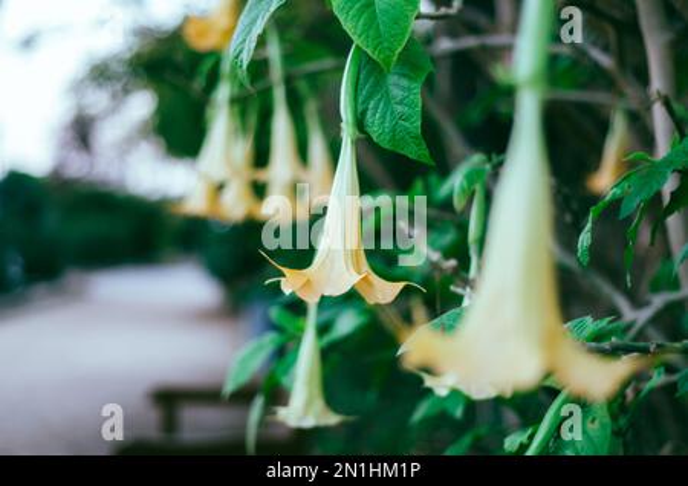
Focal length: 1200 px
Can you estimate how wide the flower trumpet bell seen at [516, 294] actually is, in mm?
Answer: Somewhere near 140 mm.
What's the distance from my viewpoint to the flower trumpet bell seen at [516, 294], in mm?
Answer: About 746 mm.
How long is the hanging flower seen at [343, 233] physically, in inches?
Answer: My estimate is 8.4 in.
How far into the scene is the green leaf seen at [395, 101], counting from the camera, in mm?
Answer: Around 1090 mm.
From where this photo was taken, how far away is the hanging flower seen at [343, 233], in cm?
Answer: Roughly 104.6 cm from the viewpoint.
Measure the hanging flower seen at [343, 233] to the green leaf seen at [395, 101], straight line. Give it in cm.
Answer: Around 13.6 cm.
